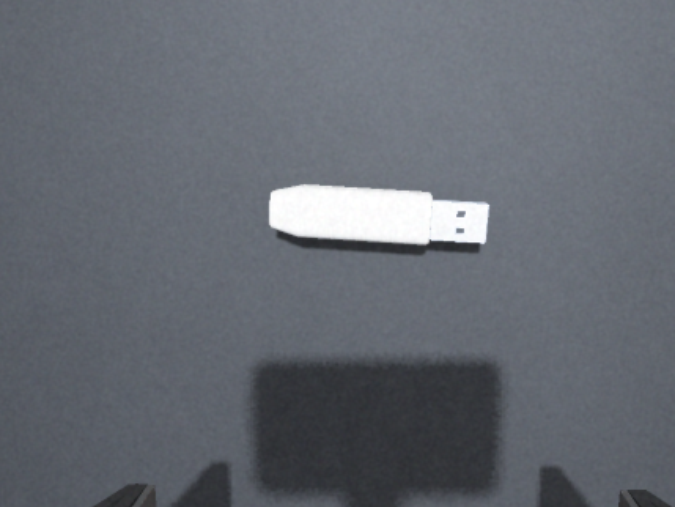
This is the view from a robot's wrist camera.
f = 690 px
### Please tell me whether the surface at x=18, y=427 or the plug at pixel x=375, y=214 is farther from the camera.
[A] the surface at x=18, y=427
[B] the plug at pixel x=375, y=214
A

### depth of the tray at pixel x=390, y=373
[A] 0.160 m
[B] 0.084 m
A

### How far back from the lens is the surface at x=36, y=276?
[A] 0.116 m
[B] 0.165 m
B

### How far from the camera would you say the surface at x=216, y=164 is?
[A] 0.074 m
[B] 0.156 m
B

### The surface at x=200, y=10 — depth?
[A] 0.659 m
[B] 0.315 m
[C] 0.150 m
C

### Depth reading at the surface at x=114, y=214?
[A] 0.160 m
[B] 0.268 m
A

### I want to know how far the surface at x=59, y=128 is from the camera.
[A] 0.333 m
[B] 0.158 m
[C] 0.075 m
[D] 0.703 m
B

